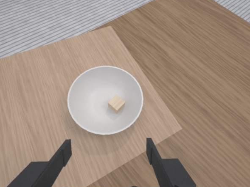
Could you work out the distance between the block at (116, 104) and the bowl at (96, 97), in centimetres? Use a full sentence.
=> A straight line from the block at (116, 104) to the bowl at (96, 97) would be 6.3 cm long.
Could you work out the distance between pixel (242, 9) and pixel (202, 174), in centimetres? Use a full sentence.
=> A straight line from pixel (242, 9) to pixel (202, 174) would be 220.9 cm long.
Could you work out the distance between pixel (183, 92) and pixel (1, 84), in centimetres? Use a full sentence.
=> A straight line from pixel (183, 92) to pixel (1, 84) would be 46.6 cm long.
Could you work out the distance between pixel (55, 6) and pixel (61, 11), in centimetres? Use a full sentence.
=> A straight line from pixel (55, 6) to pixel (61, 11) would be 9.8 cm long.
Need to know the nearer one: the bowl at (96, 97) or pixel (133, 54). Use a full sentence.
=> In this photo, of the bowl at (96, 97) and pixel (133, 54), the one closer to the camera is the bowl at (96, 97).
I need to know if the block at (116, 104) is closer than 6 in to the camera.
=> no
